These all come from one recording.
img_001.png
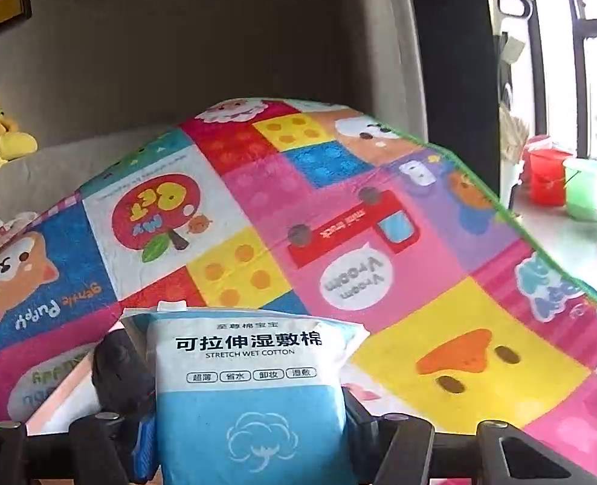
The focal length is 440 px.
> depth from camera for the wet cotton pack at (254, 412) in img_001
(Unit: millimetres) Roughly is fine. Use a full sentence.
Seen from the camera, the wet cotton pack at (254, 412) in img_001 lies at a depth of 107 millimetres.
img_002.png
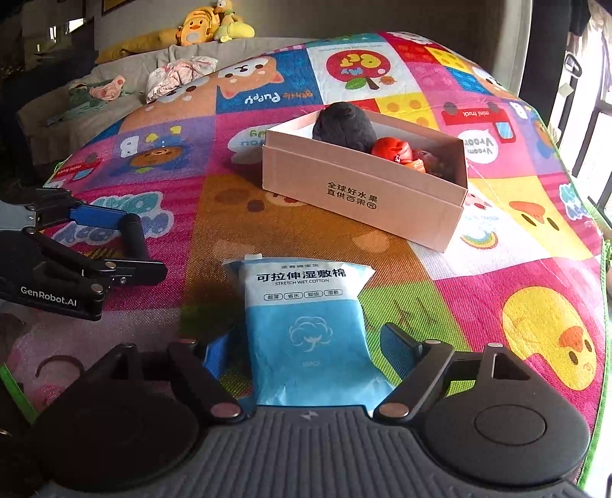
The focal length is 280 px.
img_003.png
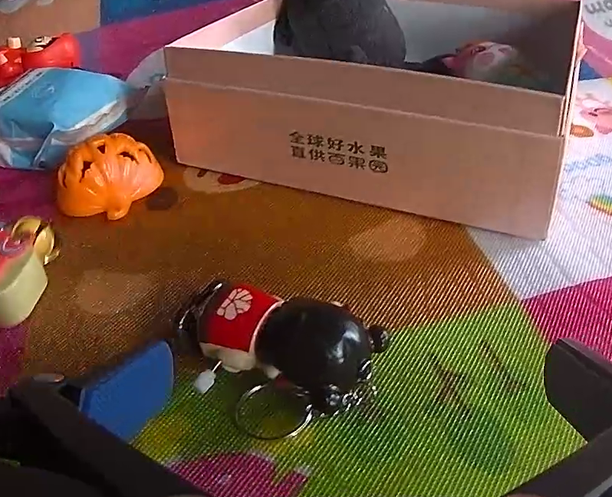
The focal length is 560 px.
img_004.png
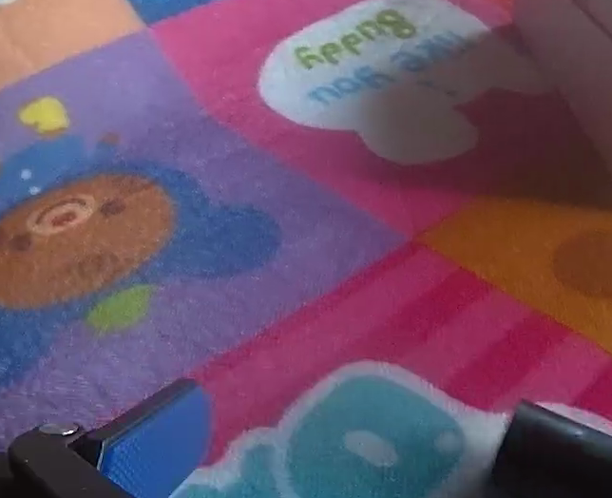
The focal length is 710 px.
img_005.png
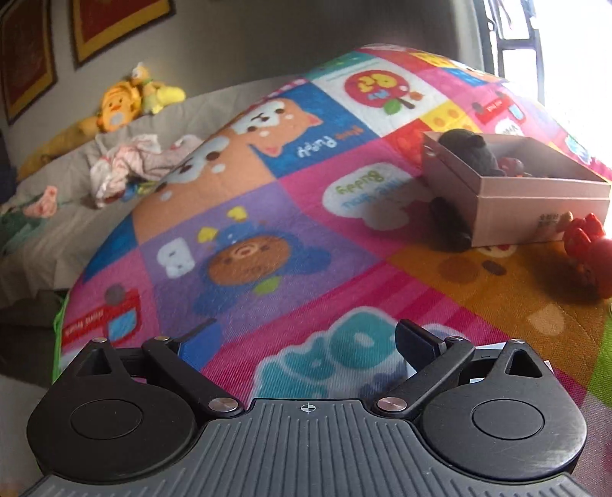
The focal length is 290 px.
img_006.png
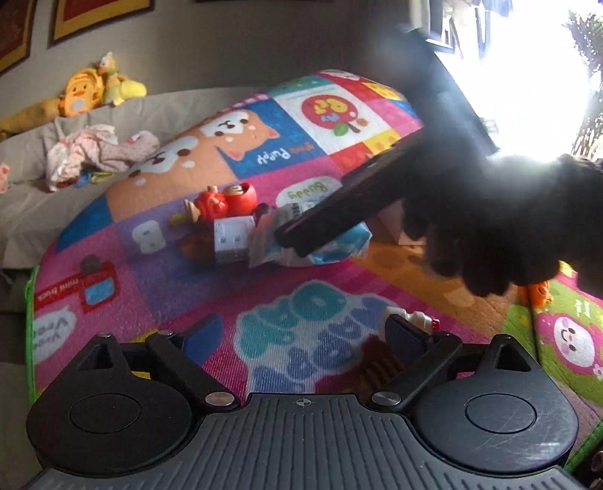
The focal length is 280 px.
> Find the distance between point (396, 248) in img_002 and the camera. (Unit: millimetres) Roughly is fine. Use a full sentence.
The distance from the camera to point (396, 248) in img_002 is 250 millimetres.
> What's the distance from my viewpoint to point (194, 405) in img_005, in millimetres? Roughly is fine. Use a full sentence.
Point (194, 405) in img_005 lies at roughly 62 millimetres from the camera.
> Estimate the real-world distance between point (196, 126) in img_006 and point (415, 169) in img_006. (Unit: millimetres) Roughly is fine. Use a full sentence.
Point (196, 126) in img_006 and point (415, 169) in img_006 sit about 476 millimetres from each other.
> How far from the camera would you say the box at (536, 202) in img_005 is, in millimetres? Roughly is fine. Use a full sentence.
The distance between the lens and the box at (536, 202) in img_005 is 198 millimetres.
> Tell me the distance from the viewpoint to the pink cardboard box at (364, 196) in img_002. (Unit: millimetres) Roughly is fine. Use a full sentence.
Judging by eye, the pink cardboard box at (364, 196) in img_002 is 252 millimetres from the camera.
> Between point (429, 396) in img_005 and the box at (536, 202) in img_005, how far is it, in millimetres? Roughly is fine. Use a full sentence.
The box at (536, 202) in img_005 and point (429, 396) in img_005 sit about 239 millimetres from each other.
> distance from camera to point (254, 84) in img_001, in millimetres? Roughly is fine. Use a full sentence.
The photo places point (254, 84) in img_001 at a depth of 1333 millimetres.
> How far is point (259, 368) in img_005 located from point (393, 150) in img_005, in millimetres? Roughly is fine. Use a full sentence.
A straight line from point (259, 368) in img_005 to point (393, 150) in img_005 would be 382 millimetres long.
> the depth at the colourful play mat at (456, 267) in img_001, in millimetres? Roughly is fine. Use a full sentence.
The estimated depth of the colourful play mat at (456, 267) in img_001 from the camera is 535 millimetres.
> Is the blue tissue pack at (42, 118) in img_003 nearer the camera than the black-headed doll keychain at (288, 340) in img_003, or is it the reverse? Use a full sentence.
When the blue tissue pack at (42, 118) in img_003 and the black-headed doll keychain at (288, 340) in img_003 are compared by distance to the camera, the closer is the black-headed doll keychain.
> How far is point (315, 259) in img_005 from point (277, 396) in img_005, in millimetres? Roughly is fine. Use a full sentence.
Measured in 3D, the distance from point (315, 259) in img_005 to point (277, 396) in img_005 is 139 millimetres.
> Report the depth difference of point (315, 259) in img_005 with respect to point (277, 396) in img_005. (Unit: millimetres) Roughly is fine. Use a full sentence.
The front-to-back separation from point (277, 396) in img_005 back to point (315, 259) in img_005 is 113 millimetres.
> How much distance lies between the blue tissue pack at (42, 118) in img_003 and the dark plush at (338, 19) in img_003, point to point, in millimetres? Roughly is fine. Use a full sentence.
Measured in 3D, the distance from the blue tissue pack at (42, 118) in img_003 to the dark plush at (338, 19) in img_003 is 183 millimetres.
